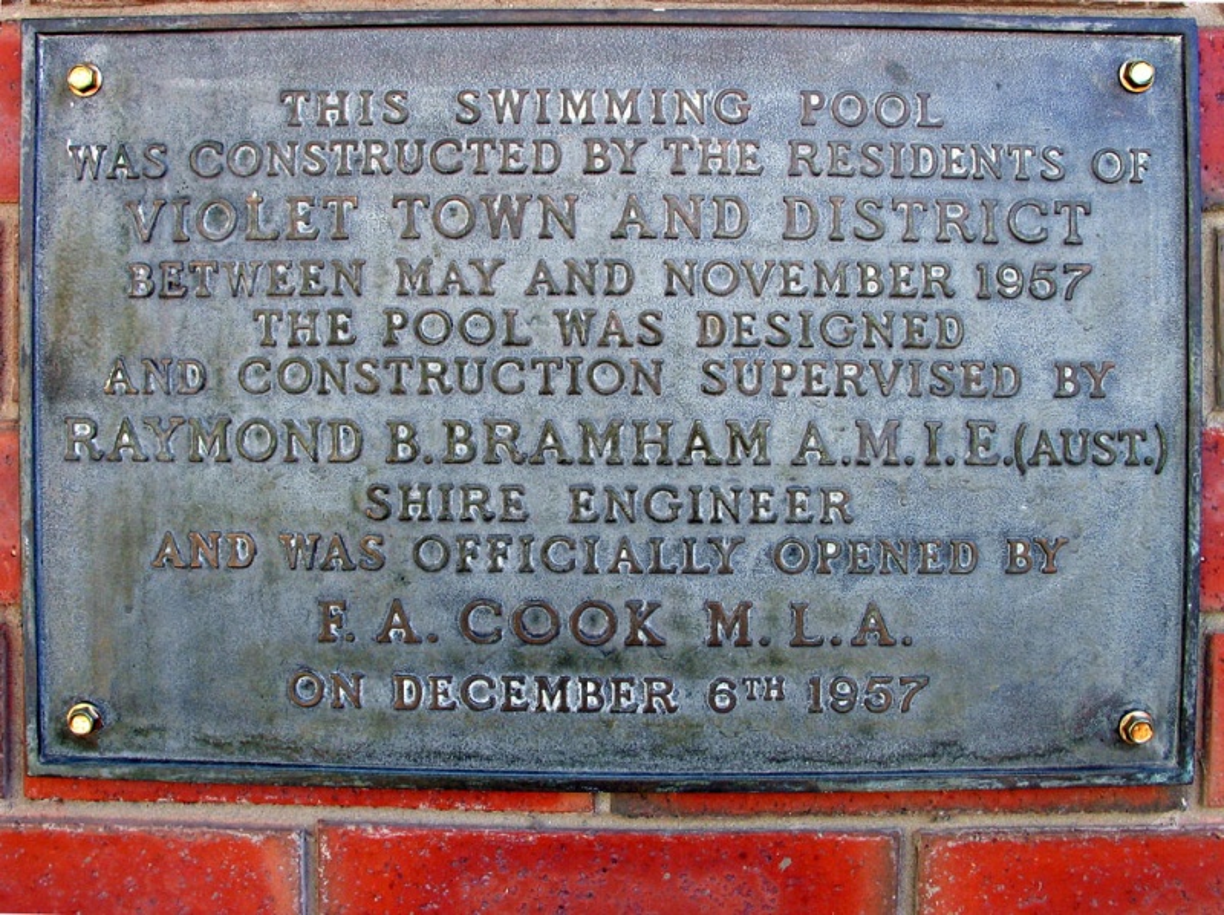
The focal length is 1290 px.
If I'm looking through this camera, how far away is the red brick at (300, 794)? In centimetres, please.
approximately 52.2 cm

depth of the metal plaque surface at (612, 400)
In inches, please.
approximately 19.8 in

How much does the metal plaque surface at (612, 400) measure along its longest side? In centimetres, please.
approximately 45.1 cm

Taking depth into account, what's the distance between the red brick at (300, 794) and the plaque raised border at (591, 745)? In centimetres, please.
approximately 12.0 cm

